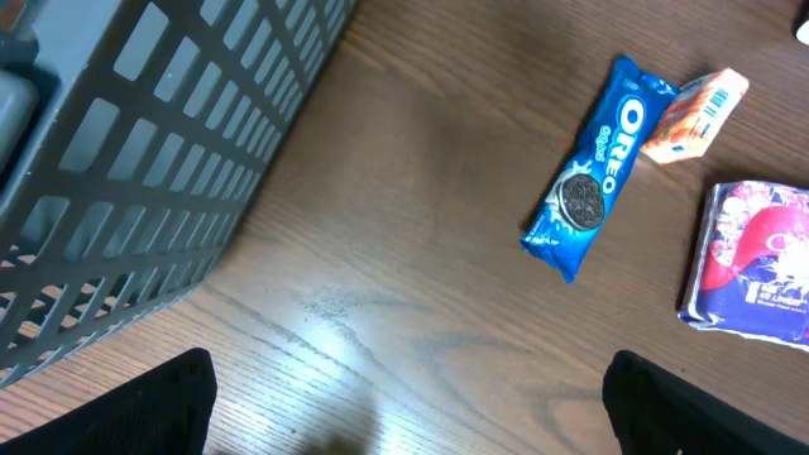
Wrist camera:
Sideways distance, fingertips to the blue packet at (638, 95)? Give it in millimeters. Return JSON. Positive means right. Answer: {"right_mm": 199}
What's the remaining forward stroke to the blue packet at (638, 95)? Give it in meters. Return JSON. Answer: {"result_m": 0.295}
